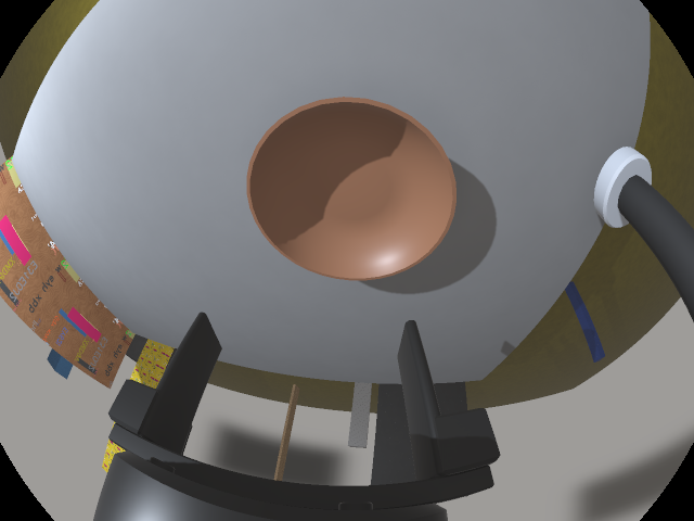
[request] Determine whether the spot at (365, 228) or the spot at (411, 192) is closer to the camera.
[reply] The spot at (411, 192).
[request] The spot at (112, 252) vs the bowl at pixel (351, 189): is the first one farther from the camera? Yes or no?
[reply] Yes.
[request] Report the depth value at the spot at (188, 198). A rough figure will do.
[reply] 21cm.
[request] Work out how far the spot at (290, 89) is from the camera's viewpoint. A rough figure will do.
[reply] 14cm.
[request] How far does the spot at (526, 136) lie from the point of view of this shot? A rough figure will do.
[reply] 14cm.
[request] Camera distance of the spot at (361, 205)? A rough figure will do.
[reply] 20cm.
